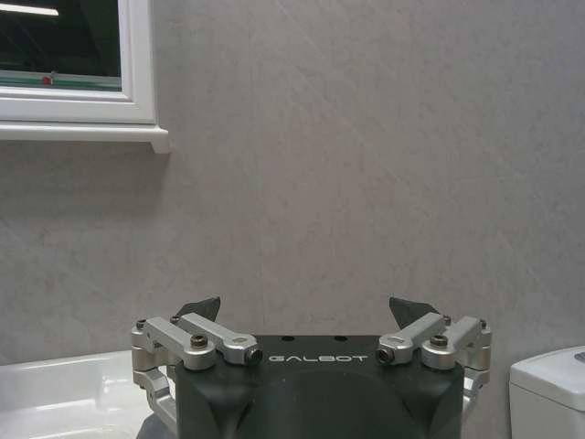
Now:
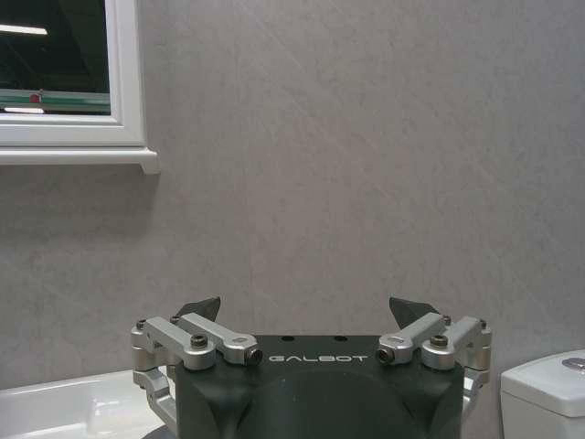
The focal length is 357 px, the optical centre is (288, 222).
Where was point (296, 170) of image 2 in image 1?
[308, 153]
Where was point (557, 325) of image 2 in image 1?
[570, 318]
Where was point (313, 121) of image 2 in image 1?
[327, 103]
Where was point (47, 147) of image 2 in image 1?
[58, 123]
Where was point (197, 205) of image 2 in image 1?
[208, 186]
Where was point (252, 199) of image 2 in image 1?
[263, 182]
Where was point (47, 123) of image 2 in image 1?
[59, 98]
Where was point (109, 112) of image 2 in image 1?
[120, 90]
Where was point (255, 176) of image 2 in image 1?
[266, 159]
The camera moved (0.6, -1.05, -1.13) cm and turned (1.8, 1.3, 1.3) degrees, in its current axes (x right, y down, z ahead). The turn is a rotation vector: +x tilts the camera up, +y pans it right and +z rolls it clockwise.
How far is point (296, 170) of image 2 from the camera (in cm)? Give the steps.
Same point in image 1: (308, 153)
Lens distortion: small
With the camera's turn undone = (308, 153) rotated by (-1.8, -1.3, -1.3) degrees = (298, 164)
Shift in y = 164 - 170 = -6 px, too small to triangulate
Depth by eye ≈ 78.4 cm
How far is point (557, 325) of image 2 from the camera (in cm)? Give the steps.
Same point in image 1: (570, 318)
Lens distortion: small
With the camera's turn undone = (570, 318) rotated by (-1.8, -1.3, -1.3) degrees = (562, 322)
Shift in x = 562 - 557 = 5 px, too small to triangulate
Depth by eye ≈ 96.3 cm
